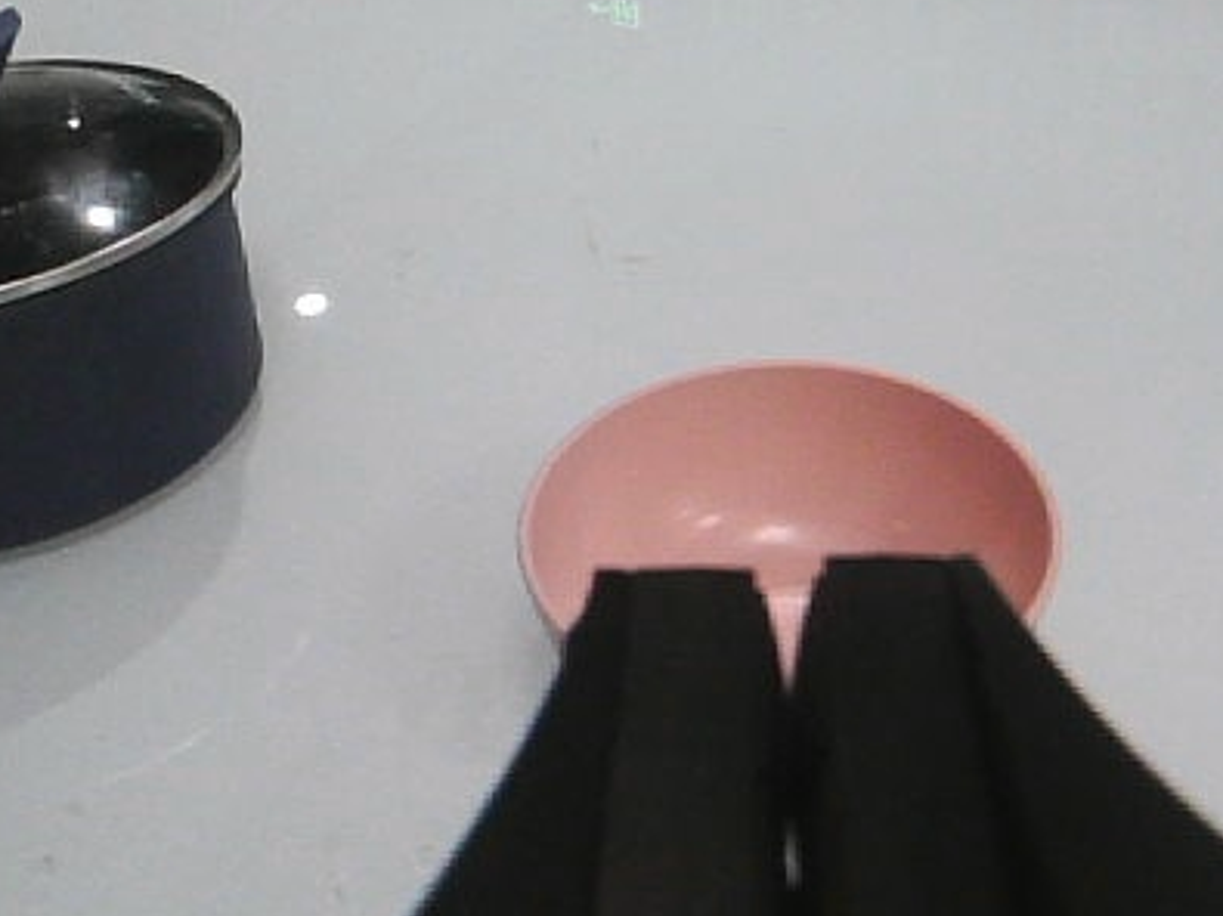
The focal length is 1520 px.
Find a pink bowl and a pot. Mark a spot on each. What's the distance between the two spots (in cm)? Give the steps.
Pink bowl: at (766, 468), depth: about 43.6 cm
Pot: at (13, 329), depth: about 41.7 cm
Offset across the image: about 20.8 cm
Depth offset = 43.6 - 41.7 = 1.9 cm
Straight-line distance = sqrt(offset across the image^2 + depth offset^2) = sqrt(20.8^2 + 1.9^2) = 20.9 cm
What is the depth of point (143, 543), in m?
0.459
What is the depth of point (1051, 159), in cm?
68.2
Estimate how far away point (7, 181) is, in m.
0.457
